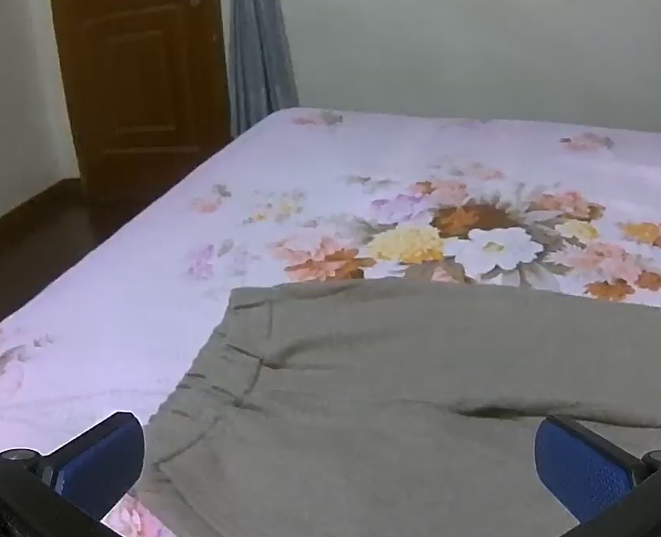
1. depth from camera for the spot at (55, 163)
Use centimeters. Roughly is fine. Number only.
261
2. Give a pixel on a pink floral sheet, and its distance along the optical axis in centimeters.
(462, 203), 93 cm
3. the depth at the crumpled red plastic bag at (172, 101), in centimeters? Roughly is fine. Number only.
no crumpled red plastic bag in this image
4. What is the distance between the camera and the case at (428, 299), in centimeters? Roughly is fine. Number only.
no case in view
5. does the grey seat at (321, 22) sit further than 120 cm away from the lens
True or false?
can't see any grey seat
